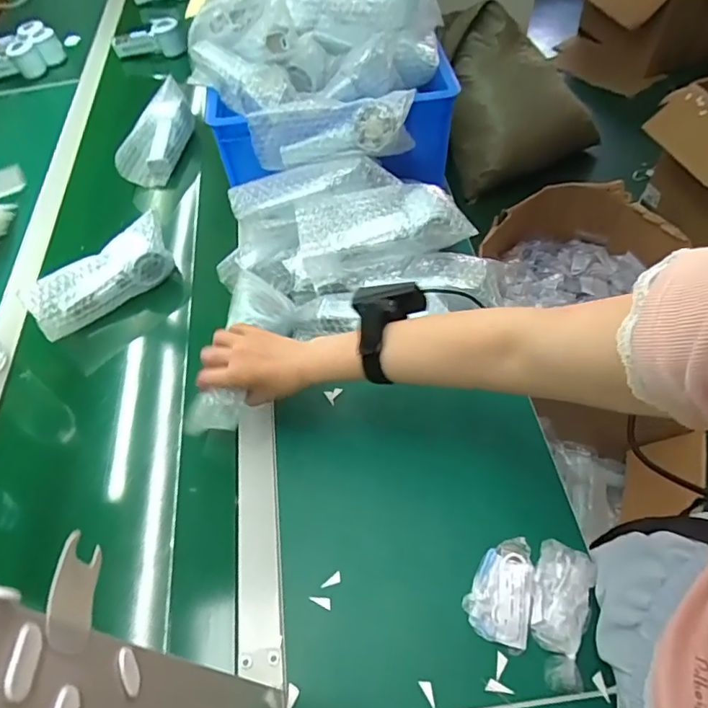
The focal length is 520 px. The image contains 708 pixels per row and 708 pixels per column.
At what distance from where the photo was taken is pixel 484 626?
0.46 m

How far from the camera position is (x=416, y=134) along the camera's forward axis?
79.2 centimetres

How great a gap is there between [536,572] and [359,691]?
0.19 metres

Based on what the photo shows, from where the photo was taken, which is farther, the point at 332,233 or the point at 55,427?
the point at 55,427

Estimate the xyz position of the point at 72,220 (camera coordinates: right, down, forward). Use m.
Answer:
(-0.500, -0.236, 0.913)

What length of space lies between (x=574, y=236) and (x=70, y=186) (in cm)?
118.5

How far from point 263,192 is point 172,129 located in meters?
0.38

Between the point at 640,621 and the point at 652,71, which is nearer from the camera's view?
the point at 640,621

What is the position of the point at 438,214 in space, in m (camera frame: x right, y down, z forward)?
(0.102, -0.168, 0.627)

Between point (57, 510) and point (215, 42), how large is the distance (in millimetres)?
786

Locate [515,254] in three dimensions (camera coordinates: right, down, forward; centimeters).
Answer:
(42.4, -26.3, 137.1)

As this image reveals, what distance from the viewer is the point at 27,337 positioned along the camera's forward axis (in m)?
0.72

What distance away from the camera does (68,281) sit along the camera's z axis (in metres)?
0.66

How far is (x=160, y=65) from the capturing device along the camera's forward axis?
118.5 cm

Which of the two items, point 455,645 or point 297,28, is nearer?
point 455,645

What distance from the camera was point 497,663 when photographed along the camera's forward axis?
449 mm

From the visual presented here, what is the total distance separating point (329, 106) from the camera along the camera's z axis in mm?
614

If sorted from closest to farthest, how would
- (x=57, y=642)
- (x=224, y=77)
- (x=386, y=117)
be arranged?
(x=57, y=642) < (x=386, y=117) < (x=224, y=77)

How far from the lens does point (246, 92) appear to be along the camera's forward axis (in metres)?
0.68

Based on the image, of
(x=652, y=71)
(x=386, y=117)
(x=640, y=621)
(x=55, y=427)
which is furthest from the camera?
(x=652, y=71)

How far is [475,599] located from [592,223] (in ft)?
3.71

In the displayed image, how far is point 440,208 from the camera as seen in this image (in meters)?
0.63

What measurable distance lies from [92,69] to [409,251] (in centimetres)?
83.6
